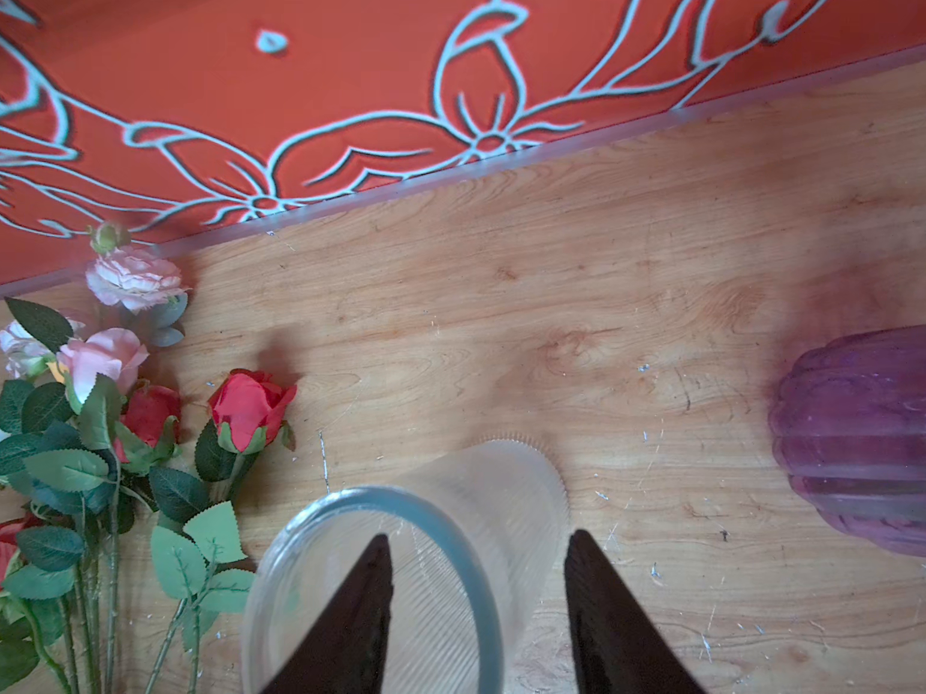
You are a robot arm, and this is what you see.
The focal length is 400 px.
With fingertips that can travel 0.6 m in a straight line, would the gripper fail to reach the red rose at (249, 403)?
(1) No
(2) Yes
Answer:
1
Which horizontal direction in the frame leads the purple vase to the red rose at (249, 403)?
(1) left
(2) right
Answer:
1
As seen in the frame, on which horizontal side of the fingertips is the pink rose at (133, 278)?
(1) left
(2) right
Answer:
1
Does sliding the purple vase across to the pink rose at (133, 278) bring it closer to the camera or take it farther from the camera?
(1) farther
(2) closer
Answer:
1
With respect to the picture, does the red rose at (249, 403) head down or up to reach the pink rose at (133, 278)?
(1) up
(2) down
Answer:
1
In the image, should the purple vase move up or down to reach the pink rose at (133, 278)?
(1) down
(2) up
Answer:
2
